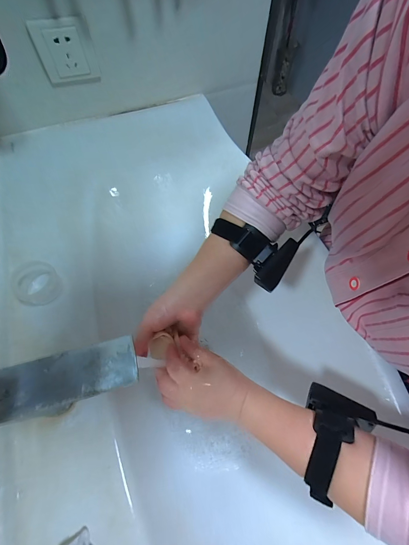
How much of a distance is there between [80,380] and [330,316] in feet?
1.199

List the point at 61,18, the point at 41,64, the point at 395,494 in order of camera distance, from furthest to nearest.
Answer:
the point at 41,64, the point at 61,18, the point at 395,494

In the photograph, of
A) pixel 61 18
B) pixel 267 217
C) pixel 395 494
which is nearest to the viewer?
pixel 395 494

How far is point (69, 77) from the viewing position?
1.557 feet

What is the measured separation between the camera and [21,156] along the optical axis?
50.3 cm

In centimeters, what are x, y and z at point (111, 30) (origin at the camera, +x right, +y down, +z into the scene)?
(-15.4, -40.1, 43.5)

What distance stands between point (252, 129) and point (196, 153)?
0.278 meters

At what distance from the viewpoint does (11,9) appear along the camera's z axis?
39.7cm

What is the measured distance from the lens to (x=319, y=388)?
322mm

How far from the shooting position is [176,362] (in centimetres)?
31.5

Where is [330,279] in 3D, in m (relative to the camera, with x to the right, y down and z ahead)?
(0.159, 0.008, 0.330)

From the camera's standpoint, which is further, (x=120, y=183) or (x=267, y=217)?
(x=120, y=183)

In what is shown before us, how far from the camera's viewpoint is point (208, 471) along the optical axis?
1.291 feet

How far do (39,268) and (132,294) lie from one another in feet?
0.485

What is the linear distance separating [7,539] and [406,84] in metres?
0.525

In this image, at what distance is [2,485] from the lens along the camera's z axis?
285mm

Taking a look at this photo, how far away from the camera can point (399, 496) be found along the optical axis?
0.664ft

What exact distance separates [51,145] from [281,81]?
68.53 inches

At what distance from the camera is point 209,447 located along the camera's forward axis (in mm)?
409

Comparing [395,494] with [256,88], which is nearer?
[395,494]

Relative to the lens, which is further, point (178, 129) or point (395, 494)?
point (178, 129)

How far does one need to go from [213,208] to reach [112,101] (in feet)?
0.996

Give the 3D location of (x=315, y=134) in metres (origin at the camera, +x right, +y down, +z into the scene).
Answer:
(0.097, -0.121, 0.229)
